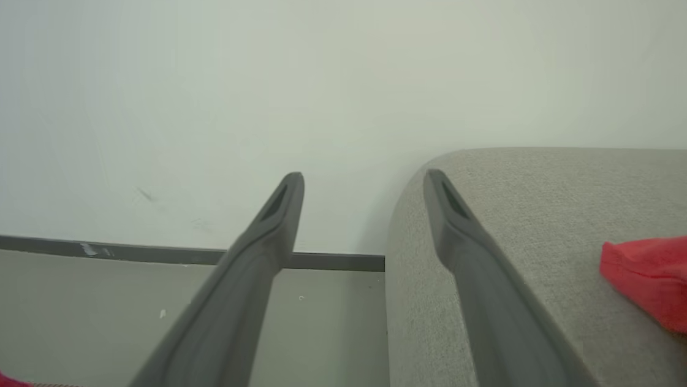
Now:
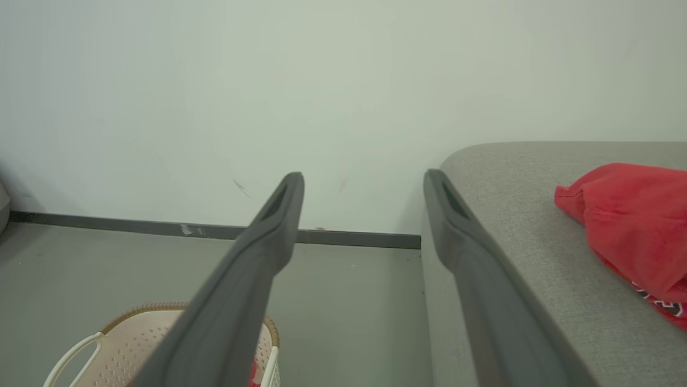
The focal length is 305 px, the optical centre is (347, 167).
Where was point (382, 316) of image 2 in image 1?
[335, 369]
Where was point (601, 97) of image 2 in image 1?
[622, 91]
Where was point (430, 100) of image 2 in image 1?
[400, 88]
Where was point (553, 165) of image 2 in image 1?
[579, 193]
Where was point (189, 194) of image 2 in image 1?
[85, 207]
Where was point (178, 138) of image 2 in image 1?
[56, 134]
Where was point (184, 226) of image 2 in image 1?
[86, 245]
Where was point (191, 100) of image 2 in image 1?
[65, 80]
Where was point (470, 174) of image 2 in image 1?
hidden
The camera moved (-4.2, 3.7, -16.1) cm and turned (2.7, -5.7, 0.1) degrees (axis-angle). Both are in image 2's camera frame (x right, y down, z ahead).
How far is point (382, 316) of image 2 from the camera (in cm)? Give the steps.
Match in image 1: (335, 369)
Lens distortion: small
With the camera's turn undone = (335, 369) rotated by (-2.7, 5.7, -0.1) degrees = (366, 391)
Shift in y = 391 - 316 = 75 px
Pixels from centre = 391 - 167 = 224 px
Depth = (focal length * move down - pixels from centre * move ahead) / shift = (305 * 3.7 - 224 * (-16.1)) / 75 = (1128.5 - (-3606.4)) / 75 = 4734.9 / 75 = 63.1 cm
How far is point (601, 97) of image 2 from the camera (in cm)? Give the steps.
Match in image 1: (622, 91)
Lens distortion: small
With the camera's turn undone = (622, 91) rotated by (-2.7, 5.7, -0.1) degrees = (679, 99)
Shift in x = 679 - 601 = 78 px
Pixels from centre = 679 - 347 = 332 px
Depth = (focal length * move right - pixels from centre * move ahead) / shift = (305 * (-4.2) - 332 * (-16.1)) / 78 = (-1281 - (-5345.2)) / 78 = 4064.2 / 78 = 52.1 cm
